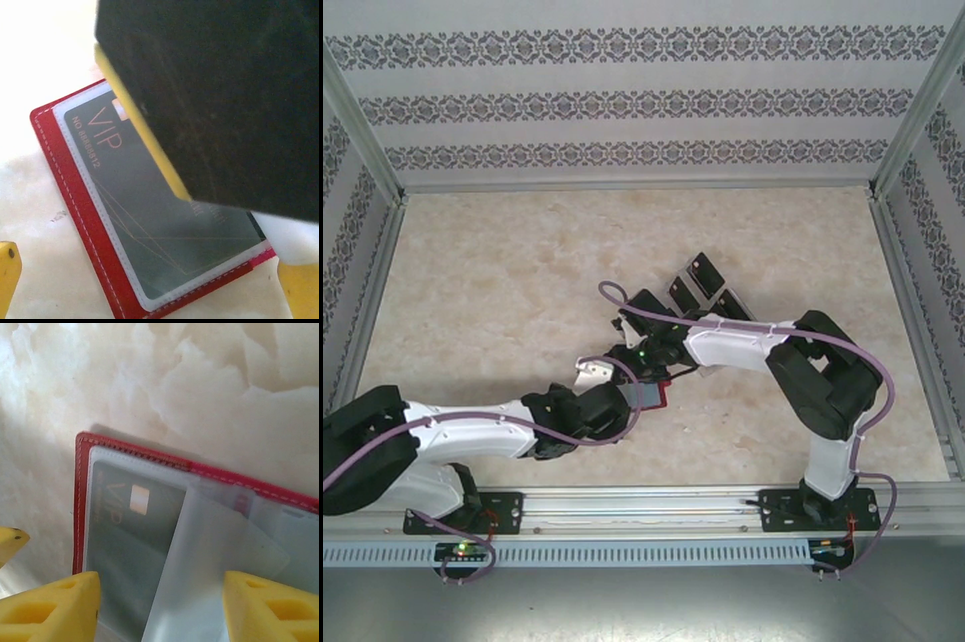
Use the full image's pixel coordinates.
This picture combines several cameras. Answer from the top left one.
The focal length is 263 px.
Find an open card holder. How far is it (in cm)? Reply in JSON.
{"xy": [82, 226], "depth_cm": 11.4}
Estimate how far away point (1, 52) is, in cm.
13.3
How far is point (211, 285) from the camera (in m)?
0.11
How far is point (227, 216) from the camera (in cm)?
11.1
